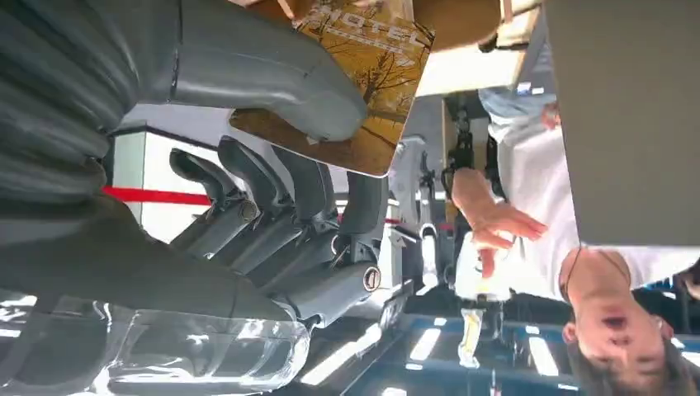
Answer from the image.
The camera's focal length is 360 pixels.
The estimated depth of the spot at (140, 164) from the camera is 237 cm.
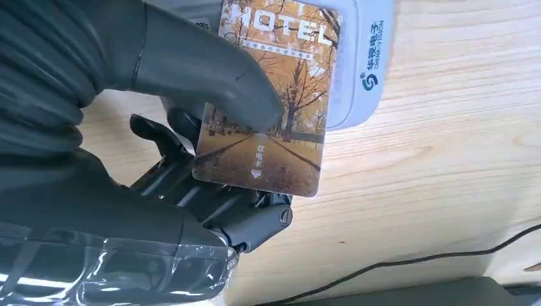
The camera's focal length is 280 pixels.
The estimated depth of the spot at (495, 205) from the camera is 28 cm.
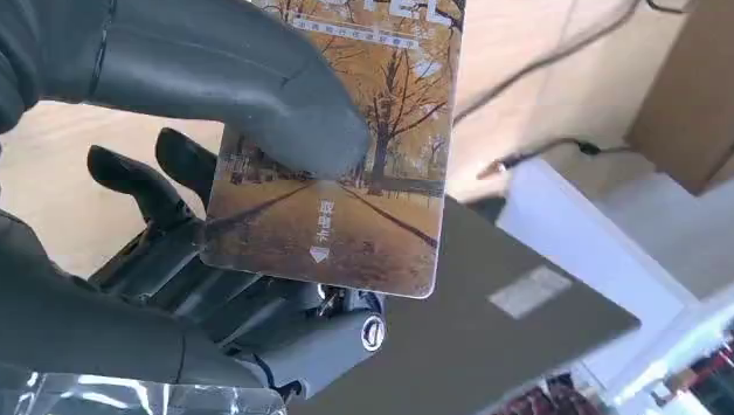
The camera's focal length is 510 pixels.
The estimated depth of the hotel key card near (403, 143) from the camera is 12 cm.
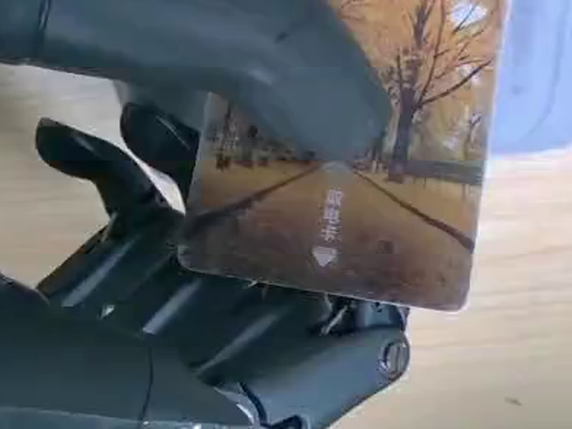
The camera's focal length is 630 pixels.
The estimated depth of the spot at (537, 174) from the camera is 20 cm.
